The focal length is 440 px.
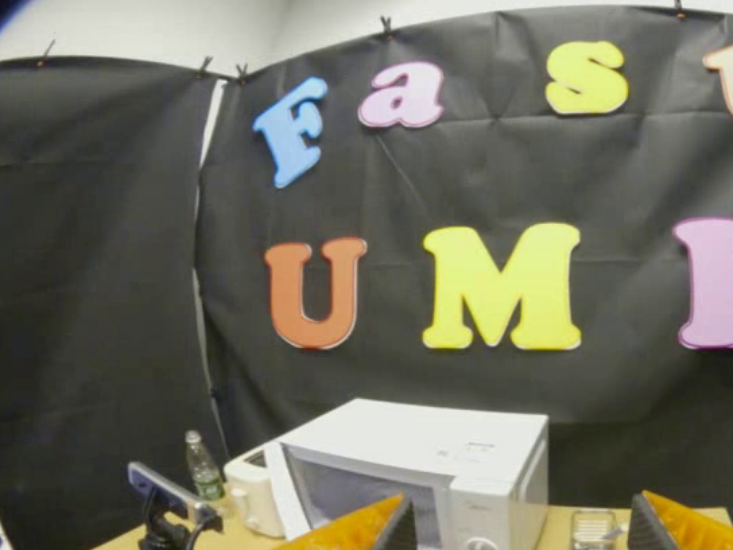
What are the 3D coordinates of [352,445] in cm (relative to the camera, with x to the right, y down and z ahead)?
(-3.6, 29.9, 63.7)

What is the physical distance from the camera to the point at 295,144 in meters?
1.211

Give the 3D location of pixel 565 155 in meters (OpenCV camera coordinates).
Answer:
(0.413, -0.314, 0.848)

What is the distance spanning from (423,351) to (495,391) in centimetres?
19.8

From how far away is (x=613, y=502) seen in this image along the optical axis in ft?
2.307

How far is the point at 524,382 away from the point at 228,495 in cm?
71.8

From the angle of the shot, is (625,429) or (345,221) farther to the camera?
(345,221)

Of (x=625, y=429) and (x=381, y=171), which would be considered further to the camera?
(x=381, y=171)

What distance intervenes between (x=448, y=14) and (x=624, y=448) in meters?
1.389

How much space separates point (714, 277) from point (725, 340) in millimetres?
150

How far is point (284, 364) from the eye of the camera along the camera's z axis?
1188 millimetres

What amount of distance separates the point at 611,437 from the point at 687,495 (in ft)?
0.821

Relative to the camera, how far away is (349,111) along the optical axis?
114.3 centimetres

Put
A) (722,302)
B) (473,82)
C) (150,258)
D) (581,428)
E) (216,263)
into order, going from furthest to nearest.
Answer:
(216,263) → (150,258) → (473,82) → (581,428) → (722,302)

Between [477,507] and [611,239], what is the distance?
2.163 feet

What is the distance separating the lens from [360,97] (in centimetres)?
112.9

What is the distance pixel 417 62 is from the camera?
105.3cm

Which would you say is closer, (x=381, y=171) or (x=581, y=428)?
(x=581, y=428)

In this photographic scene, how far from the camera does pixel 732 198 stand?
62.1 cm

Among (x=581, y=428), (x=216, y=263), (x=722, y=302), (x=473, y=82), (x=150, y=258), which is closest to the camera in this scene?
(x=722, y=302)

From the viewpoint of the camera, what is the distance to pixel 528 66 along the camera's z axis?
898 millimetres

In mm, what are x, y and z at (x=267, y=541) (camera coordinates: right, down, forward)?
(-249, 564, 692)

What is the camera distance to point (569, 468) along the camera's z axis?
0.769 metres
